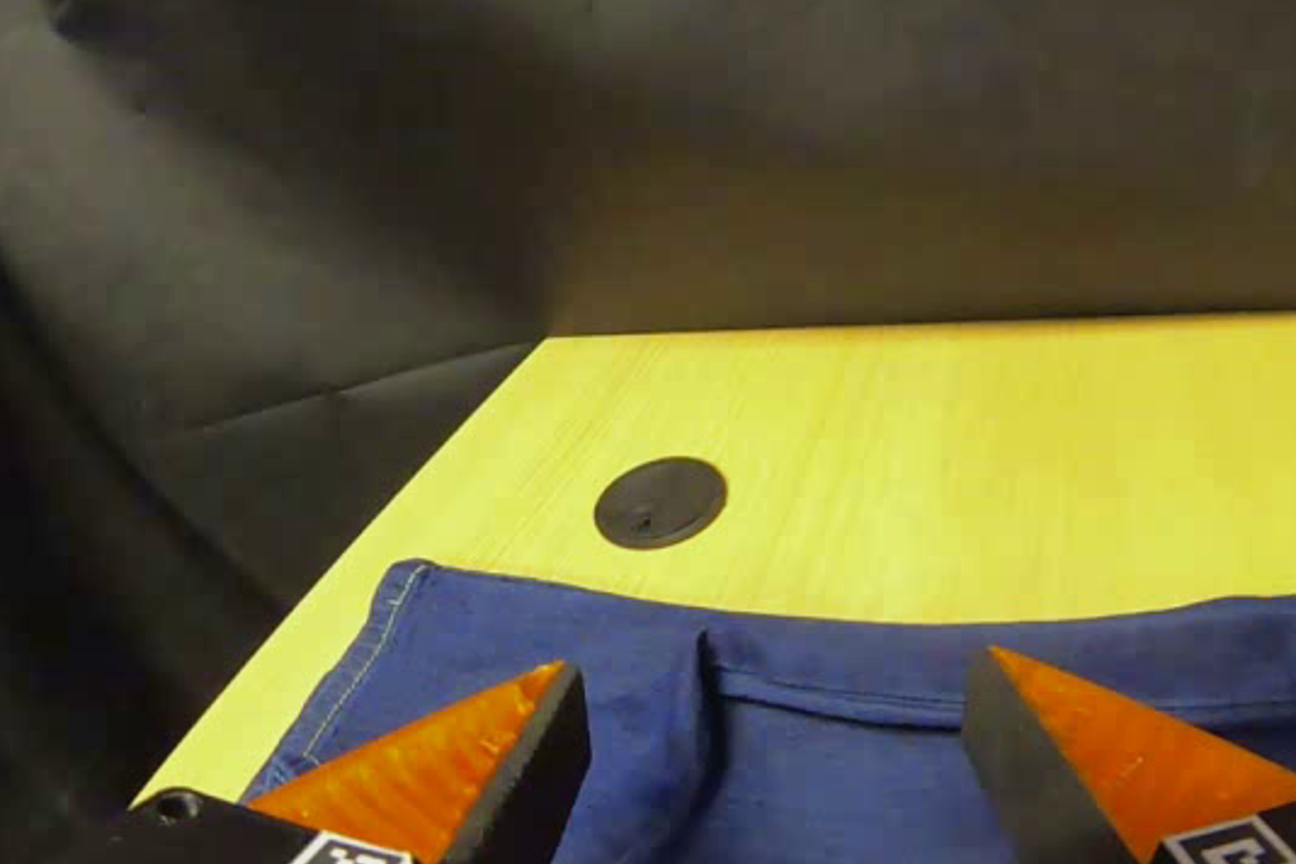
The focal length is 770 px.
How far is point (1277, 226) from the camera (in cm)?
27.9
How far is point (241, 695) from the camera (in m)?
0.229
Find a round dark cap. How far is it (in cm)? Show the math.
Location: (663, 506)
Endpoints: (592, 517), (727, 490)
Apparent size = √((727 - 592)² + (517 - 490)²) = 138 px
Real size ≈ 5.6 cm
Depth = focal length × real size / apparent size = 770 × 5.6 / 138 = 31.2 cm
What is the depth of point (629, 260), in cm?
38.2
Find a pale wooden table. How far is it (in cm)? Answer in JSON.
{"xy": [1156, 442], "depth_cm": 26.7}
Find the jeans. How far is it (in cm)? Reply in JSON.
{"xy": [1156, 683], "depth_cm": 16.8}
